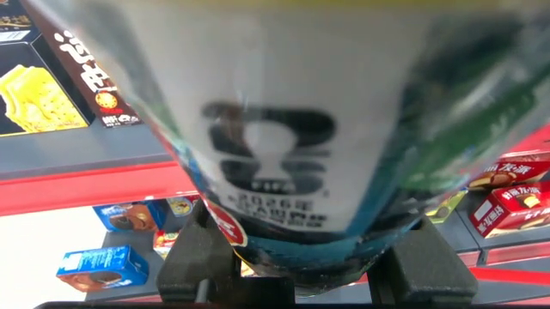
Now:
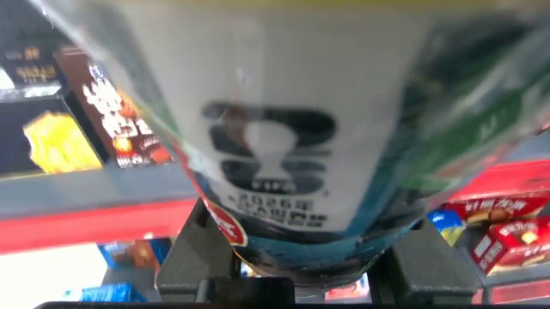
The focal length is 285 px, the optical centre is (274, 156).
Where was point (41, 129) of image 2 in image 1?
[14, 83]
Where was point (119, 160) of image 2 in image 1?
[105, 117]
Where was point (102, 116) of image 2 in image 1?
[80, 66]
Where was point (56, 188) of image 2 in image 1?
[38, 148]
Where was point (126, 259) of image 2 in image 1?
[124, 222]
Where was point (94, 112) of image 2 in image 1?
[70, 61]
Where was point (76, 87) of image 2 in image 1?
[46, 33]
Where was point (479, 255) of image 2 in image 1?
[478, 218]
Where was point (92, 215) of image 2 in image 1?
[78, 176]
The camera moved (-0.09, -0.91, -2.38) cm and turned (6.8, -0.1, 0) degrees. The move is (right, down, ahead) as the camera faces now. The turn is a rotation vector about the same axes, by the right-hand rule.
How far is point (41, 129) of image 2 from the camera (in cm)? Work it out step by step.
In image 1: (14, 83)
Lens distortion: small
With the camera's turn undone = (14, 83) rotated by (-6.8, 0.1, 0) degrees = (21, 118)
Disparity in x = 21 − 41 = -20 px
Pixels from centre = 21 − 274 = -253 px
Depth = (focal length × move right − pixels from centre × move ahead) ÷ disparity = (285 × (-0.09) − (-253) × (-2.38)) ÷ (-20) = (-25.65 − 602.14) ÷ (-20) = -627.79 ÷ (-20) = 31.4 cm
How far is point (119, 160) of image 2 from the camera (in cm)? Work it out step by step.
In image 1: (105, 117)
Lens distortion: small
With the camera's turn undone = (105, 117) rotated by (-6.8, 0.1, 0) degrees = (107, 151)
Disparity in x = 107 − 119 = -12 px
Pixels from centre = 107 − 274 = -167 px
Depth = (focal length × move right − pixels from centre × move ahead) ÷ disparity = (285 × (-0.09) − (-167) × (-2.38)) ÷ (-12) = (-25.65 − 397.46) ÷ (-12) = -423.11 ÷ (-12) = 35.3 cm
